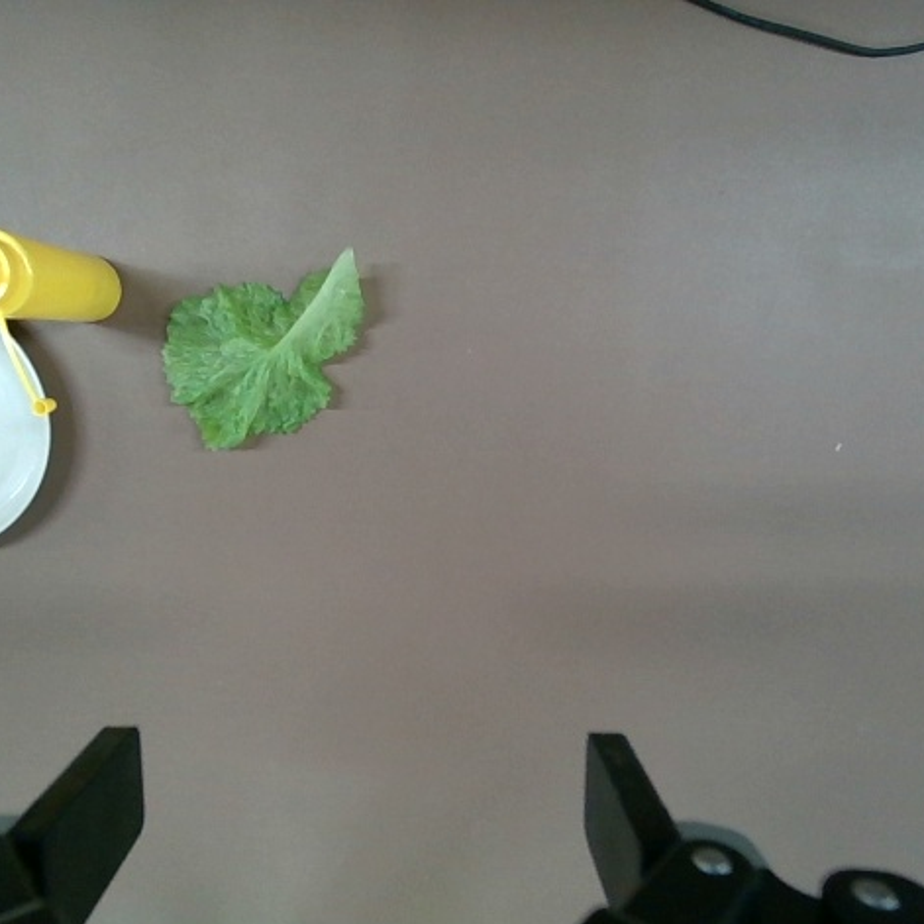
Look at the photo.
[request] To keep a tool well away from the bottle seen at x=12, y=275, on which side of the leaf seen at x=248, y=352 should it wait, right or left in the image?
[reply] right
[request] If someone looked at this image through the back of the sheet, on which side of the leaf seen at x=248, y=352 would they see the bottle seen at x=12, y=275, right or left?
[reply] right
